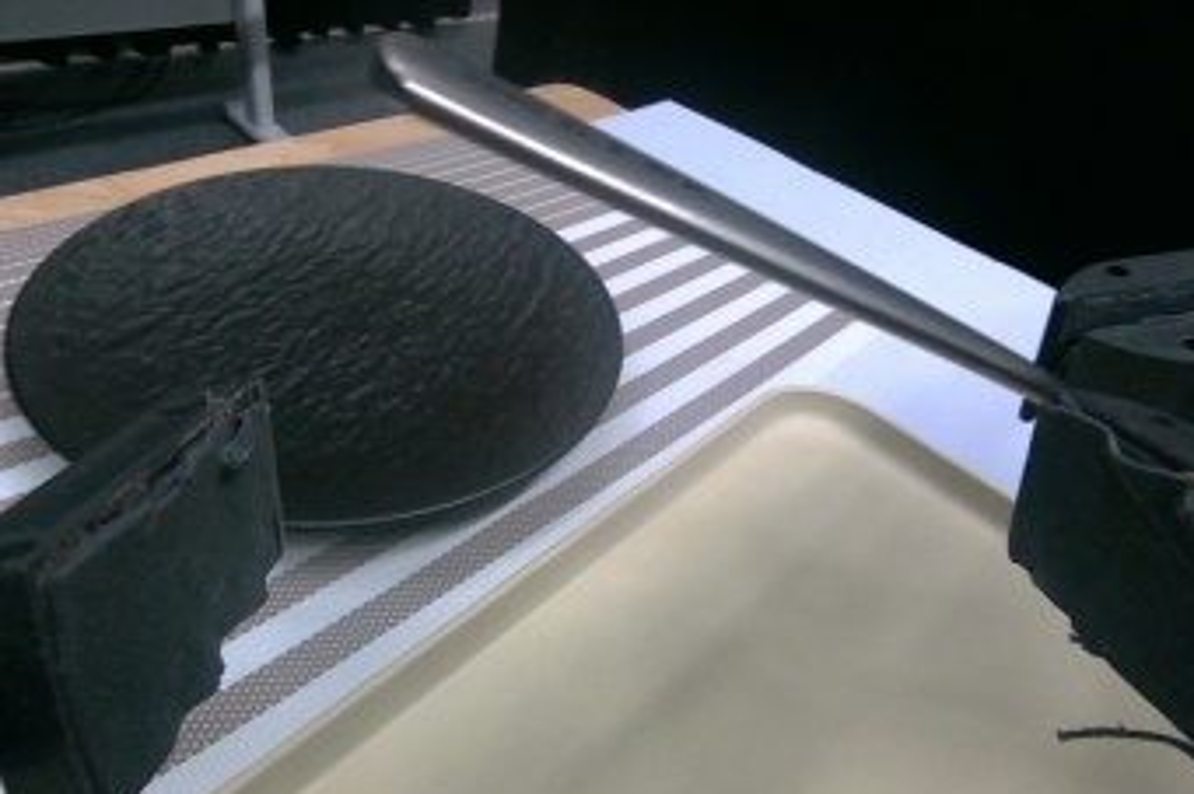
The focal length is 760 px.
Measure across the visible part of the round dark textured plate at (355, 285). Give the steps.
Physical size ≈ 20.2 cm
Edge pixels: (8, 346), (621, 346)
Size in pixels = 621 − 8 = 613 px
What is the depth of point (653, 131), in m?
0.512
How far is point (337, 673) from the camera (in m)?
0.199
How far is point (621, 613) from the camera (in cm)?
22.4
